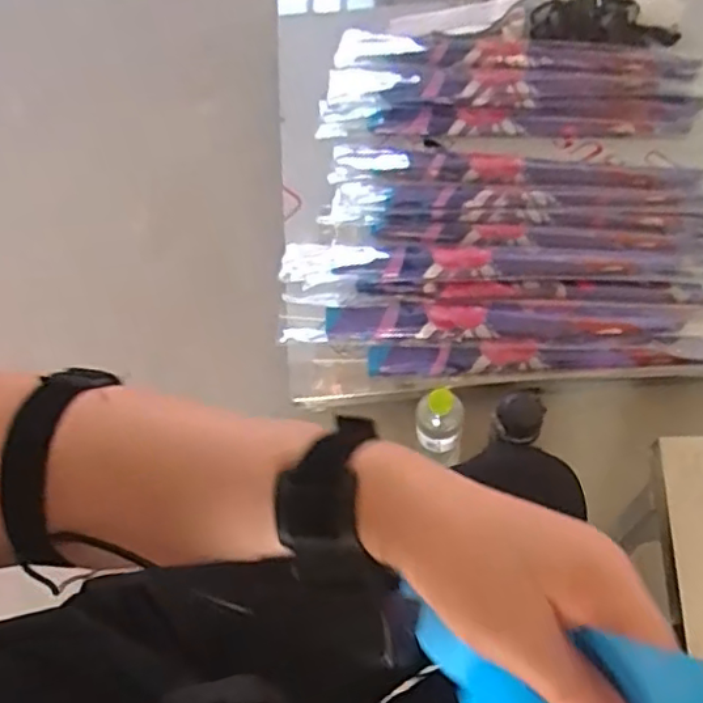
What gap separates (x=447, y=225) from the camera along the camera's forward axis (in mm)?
1139

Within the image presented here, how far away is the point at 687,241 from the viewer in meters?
1.087

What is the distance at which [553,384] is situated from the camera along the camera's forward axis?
1.129m

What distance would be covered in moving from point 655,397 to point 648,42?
0.606 meters

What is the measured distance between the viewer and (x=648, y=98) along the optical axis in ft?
4.016

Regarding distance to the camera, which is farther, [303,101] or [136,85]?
[136,85]

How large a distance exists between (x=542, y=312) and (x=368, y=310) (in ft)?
0.817

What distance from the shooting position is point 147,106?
1.561 metres

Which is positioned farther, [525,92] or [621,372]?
[525,92]

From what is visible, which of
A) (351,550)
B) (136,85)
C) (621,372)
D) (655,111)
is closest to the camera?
(351,550)

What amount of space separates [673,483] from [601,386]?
0.507 meters

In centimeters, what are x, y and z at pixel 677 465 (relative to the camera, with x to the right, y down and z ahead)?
(28.7, 9.9, 62.0)

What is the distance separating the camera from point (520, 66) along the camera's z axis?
1.246 meters

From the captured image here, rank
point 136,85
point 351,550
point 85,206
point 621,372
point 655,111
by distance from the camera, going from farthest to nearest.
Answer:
point 136,85 > point 85,206 > point 655,111 > point 621,372 > point 351,550

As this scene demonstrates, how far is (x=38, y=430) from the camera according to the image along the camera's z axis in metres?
0.347

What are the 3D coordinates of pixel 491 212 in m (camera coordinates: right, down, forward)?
(0.213, -0.203, 1.133)

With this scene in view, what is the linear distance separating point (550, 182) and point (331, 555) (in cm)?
97.8

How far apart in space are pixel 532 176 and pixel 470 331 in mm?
291

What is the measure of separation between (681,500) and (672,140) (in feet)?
2.525

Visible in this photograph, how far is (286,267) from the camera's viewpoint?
1103 mm

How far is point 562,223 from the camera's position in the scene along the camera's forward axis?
111.4cm

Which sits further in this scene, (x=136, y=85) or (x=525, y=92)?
(x=136, y=85)

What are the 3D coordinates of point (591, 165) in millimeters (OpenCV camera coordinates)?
(379, -288, 1184)
